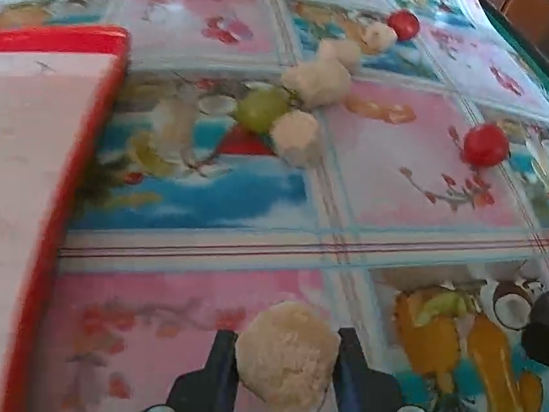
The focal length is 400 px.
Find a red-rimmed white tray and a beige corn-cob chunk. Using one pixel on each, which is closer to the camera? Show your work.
Red-rimmed white tray: at (75, 156), depth ~ 14.6 cm
Beige corn-cob chunk: at (284, 360), depth ~ 9.7 cm
Comparison: 9.7 < 14.6
Answer: beige corn-cob chunk
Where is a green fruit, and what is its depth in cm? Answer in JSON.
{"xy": [262, 109], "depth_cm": 19.9}
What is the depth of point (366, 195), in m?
0.207
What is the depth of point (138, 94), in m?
0.217
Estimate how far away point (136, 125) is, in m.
0.202
